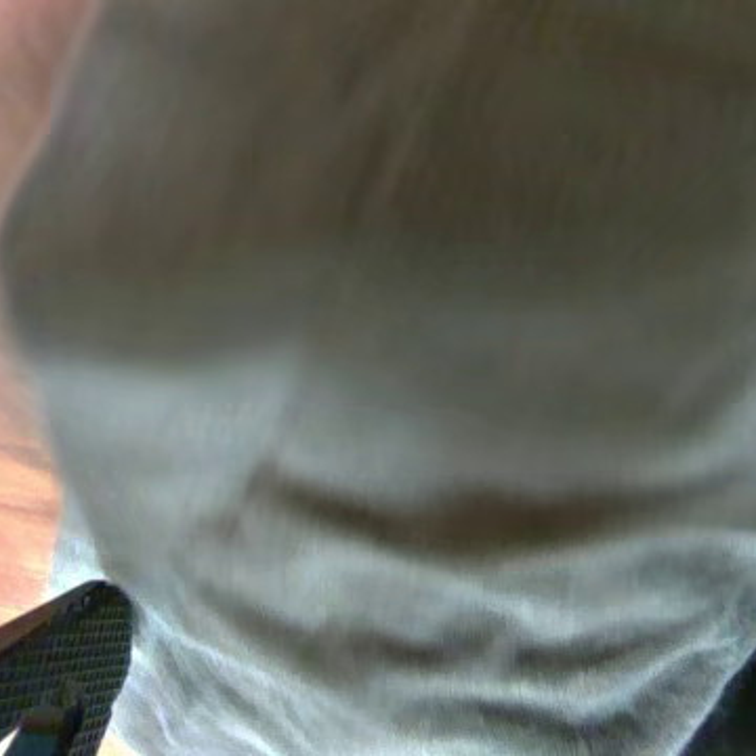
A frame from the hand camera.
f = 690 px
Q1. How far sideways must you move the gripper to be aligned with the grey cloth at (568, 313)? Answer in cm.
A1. 1.2 right

